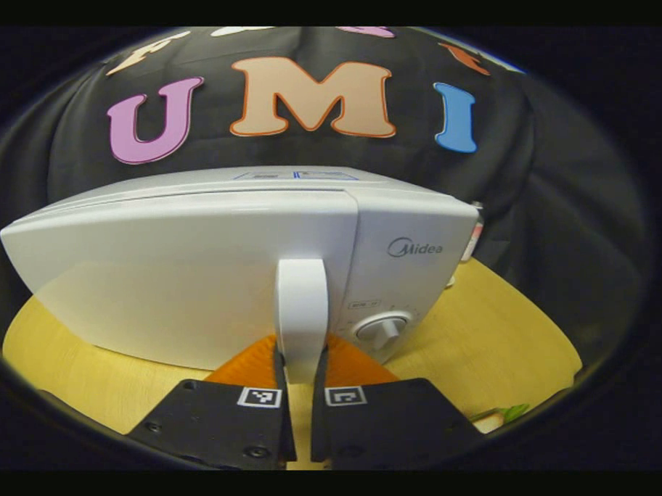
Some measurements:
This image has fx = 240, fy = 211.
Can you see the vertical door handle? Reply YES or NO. YES.
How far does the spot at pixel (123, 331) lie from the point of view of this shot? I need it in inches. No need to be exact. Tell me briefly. Maybe 5 in.
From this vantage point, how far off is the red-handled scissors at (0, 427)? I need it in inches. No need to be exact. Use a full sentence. I can't tell, because I don't see any red-handled scissors.
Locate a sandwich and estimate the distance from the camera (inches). I can't spot any sandwich.
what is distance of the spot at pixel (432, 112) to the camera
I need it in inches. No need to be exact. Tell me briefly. 17 in.
